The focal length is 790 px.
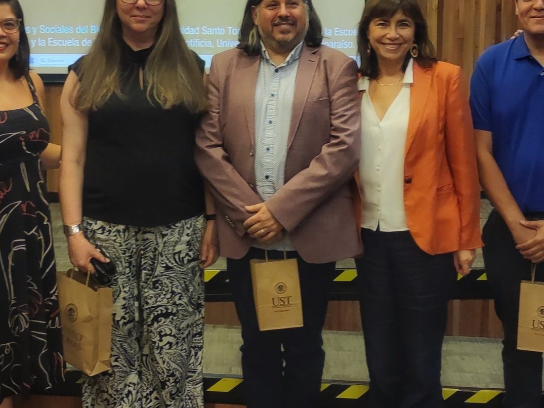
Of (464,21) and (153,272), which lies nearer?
(153,272)

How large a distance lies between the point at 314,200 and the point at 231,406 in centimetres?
82

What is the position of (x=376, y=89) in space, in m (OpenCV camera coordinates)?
(0.29, -0.32, 2.15)

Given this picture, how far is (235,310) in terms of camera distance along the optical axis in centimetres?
307

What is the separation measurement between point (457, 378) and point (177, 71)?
1.42m

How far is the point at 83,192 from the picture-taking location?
2.17 meters

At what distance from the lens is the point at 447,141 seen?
7.04 ft

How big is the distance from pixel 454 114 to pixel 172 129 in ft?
2.49

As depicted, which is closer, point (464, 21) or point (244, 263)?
point (244, 263)

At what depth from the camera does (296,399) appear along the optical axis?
7.61ft

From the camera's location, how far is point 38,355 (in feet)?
7.26

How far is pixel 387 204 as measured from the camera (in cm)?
214

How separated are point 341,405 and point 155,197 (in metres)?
0.93

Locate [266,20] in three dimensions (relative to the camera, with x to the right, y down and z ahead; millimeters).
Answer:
(-15, -487, 2043)

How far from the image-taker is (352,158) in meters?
2.05

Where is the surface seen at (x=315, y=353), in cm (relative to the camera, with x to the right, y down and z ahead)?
(12, 42, 229)

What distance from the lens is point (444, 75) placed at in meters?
2.11

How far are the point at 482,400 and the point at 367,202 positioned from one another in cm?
82

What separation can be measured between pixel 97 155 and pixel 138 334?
1.69 ft

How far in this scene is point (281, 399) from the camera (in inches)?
93.2
